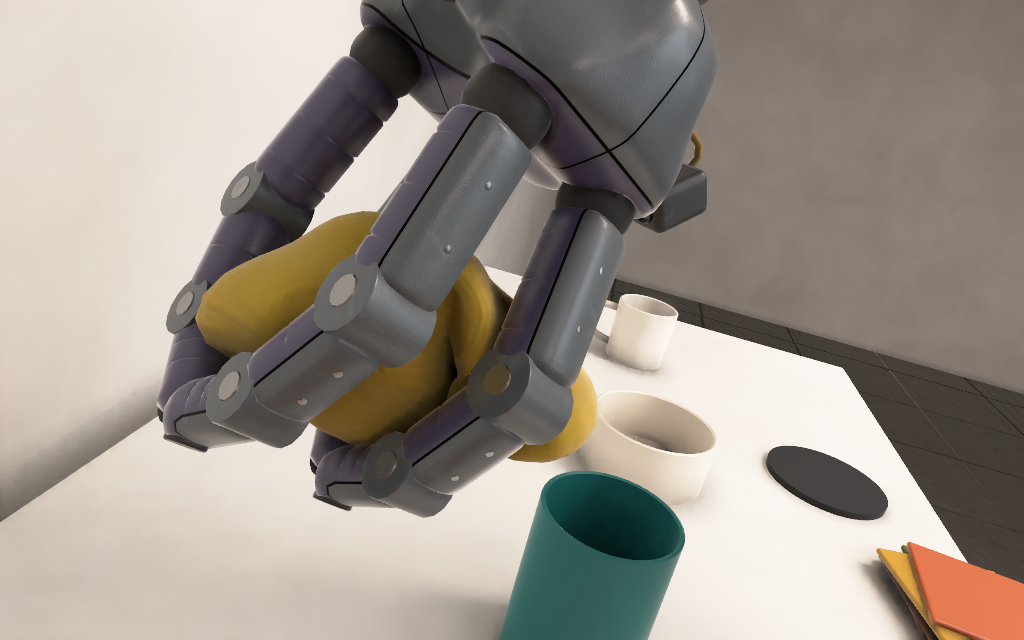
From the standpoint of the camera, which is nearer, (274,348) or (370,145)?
(274,348)

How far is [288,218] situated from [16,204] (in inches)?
15.28

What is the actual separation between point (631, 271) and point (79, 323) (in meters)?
4.69

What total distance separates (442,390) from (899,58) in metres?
5.09

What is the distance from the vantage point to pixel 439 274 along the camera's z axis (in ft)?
0.57

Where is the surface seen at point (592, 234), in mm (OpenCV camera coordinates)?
(22, -23, 201)

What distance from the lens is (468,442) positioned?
0.634 feet

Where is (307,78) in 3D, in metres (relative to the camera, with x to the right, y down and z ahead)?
(-0.243, -0.286, 0.882)

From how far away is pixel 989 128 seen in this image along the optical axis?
4474mm

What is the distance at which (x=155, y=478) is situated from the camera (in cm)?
62.5

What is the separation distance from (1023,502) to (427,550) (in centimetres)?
360.6

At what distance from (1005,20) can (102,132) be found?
5.13 metres

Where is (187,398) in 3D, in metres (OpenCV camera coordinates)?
(-0.086, 0.021, 0.197)

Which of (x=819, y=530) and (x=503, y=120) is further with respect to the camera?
(x=819, y=530)

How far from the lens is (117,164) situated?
60.0 cm

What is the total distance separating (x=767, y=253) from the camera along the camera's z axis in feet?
16.19

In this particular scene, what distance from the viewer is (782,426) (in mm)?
1043

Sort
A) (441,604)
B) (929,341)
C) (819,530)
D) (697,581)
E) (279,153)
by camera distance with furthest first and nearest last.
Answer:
(929,341)
(819,530)
(697,581)
(441,604)
(279,153)

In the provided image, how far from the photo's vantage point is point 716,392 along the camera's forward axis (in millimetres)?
1104

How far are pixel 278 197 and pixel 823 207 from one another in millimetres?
5049

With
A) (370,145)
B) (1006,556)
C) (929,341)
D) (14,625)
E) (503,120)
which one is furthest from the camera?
(929,341)

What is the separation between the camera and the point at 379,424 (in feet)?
0.69

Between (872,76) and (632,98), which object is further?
(872,76)
